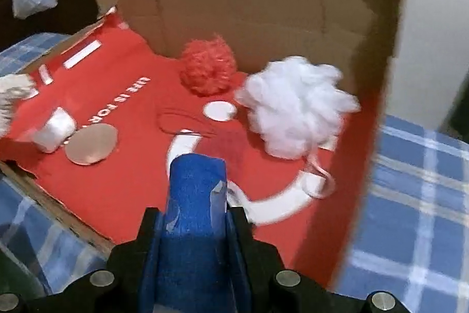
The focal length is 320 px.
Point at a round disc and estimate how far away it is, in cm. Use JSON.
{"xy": [92, 144], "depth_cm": 30.1}
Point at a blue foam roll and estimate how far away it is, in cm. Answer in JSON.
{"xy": [192, 220], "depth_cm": 11.5}
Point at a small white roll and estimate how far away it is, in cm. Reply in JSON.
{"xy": [56, 130], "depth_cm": 31.4}
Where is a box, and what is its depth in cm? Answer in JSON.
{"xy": [260, 9], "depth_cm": 31.5}
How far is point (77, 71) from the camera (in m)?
0.382
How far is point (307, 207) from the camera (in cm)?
23.0
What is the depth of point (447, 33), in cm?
79.5
